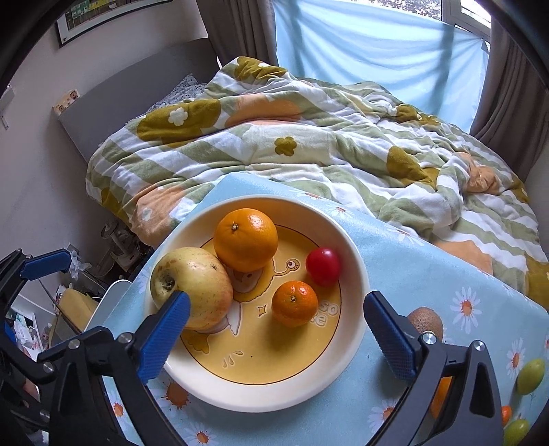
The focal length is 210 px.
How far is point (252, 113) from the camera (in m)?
0.65
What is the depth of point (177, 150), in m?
0.61
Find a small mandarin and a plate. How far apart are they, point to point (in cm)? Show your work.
Small mandarin: pixel (294, 303), depth ≈ 15.1 cm
Plate: pixel (357, 274), depth ≈ 16.3 cm
Offset in the image plane ≈ 5.6 cm
Depth offset = 16.3 - 15.1 = 1.2 cm
Total distance = sqrt(offset in the image plane^2 + depth offset^2) = sqrt(5.6^2 + 1.2^2) = 5.7 cm
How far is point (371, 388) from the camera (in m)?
0.13
